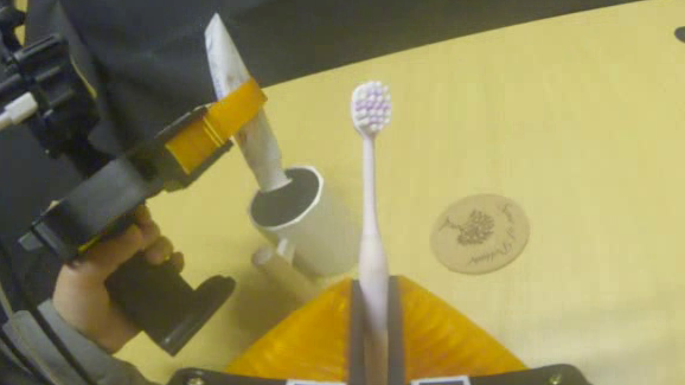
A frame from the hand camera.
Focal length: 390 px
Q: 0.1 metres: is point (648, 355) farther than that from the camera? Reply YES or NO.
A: YES
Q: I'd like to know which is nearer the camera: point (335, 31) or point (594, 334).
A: Point (594, 334)
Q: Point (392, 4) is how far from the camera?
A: About 0.600 metres
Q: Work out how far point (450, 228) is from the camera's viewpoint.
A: About 0.376 metres
